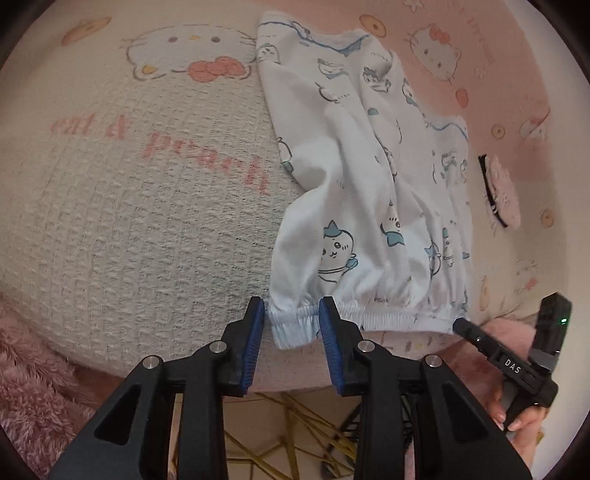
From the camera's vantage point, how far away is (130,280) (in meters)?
0.094

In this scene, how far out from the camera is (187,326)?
104 mm

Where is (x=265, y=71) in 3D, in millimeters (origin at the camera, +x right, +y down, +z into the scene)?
(-22, -138, 140)

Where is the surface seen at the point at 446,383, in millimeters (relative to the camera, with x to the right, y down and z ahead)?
(51, 45, 52)

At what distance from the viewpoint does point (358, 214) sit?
142 mm

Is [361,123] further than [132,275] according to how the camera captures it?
Yes

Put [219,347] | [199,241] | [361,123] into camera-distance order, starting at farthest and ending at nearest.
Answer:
1. [361,123]
2. [199,241]
3. [219,347]

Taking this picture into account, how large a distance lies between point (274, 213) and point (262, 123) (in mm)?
67

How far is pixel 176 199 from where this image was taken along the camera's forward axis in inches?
4.37

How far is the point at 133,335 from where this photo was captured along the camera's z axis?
0.091 m

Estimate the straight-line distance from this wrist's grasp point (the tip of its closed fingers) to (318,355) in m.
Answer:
0.040

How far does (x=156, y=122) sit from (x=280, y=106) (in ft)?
0.288

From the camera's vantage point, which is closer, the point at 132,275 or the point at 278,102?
the point at 132,275

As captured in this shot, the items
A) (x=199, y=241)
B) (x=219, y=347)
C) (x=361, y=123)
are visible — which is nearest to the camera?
(x=219, y=347)

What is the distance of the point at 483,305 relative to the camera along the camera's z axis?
25.8 cm

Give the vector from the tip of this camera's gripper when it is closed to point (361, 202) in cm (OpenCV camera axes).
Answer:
(4.5, -6.3, 1.0)

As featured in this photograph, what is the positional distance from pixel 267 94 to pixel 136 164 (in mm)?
105

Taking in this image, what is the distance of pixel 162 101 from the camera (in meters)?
0.111

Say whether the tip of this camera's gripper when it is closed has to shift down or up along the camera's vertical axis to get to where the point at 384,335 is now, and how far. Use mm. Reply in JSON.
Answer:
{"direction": "down", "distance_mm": 36}

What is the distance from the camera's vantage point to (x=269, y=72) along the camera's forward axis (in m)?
0.140

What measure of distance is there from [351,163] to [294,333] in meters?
0.114

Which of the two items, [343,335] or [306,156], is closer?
[343,335]

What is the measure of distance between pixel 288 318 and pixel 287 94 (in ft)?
0.510

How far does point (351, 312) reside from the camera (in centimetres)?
13.1

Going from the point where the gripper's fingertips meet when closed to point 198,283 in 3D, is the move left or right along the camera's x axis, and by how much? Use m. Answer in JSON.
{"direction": "left", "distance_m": 0.049}

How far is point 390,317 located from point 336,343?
85mm

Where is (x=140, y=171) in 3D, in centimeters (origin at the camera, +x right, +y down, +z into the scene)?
(-8.7, -4.2, 10.3)
